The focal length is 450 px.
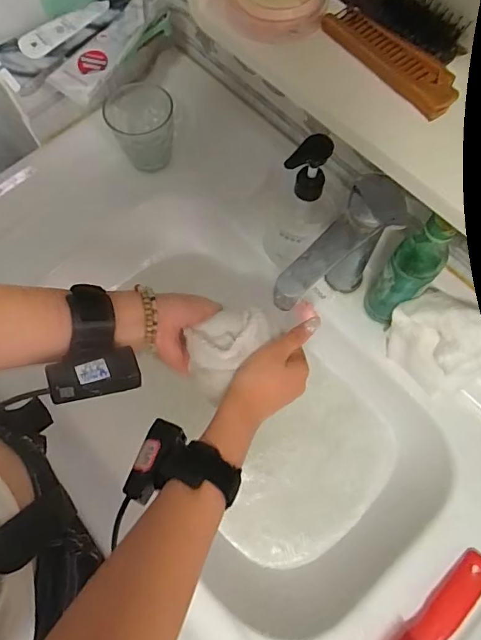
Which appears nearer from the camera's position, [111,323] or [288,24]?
[288,24]

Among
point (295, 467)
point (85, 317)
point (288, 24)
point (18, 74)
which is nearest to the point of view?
point (288, 24)

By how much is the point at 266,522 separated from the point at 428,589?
0.187 meters

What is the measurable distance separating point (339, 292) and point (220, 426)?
26.7 centimetres

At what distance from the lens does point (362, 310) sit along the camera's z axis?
0.564m

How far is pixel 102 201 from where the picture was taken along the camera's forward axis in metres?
0.633

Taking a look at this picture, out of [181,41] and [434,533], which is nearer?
[434,533]

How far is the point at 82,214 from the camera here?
24.76 inches

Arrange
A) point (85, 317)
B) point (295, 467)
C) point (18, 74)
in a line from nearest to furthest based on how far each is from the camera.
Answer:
1. point (85, 317)
2. point (18, 74)
3. point (295, 467)

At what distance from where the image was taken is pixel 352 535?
542 millimetres

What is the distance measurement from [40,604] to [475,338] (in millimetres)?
446

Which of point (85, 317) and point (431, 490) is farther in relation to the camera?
point (431, 490)

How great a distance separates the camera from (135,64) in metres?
0.638

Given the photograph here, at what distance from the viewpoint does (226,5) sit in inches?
13.28

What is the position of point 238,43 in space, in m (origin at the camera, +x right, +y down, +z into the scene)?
(-0.001, -0.209, 0.340)

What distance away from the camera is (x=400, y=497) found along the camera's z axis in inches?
21.01

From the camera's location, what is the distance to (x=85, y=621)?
0.277 m

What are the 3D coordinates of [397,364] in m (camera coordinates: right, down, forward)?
(0.189, 0.054, 0.541)

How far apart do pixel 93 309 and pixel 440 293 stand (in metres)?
0.369

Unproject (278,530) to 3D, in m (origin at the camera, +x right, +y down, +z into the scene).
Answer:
(0.047, 0.257, 0.548)

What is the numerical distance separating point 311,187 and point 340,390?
269mm

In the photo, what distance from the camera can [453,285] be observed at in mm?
504

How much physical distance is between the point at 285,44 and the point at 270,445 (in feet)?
1.428
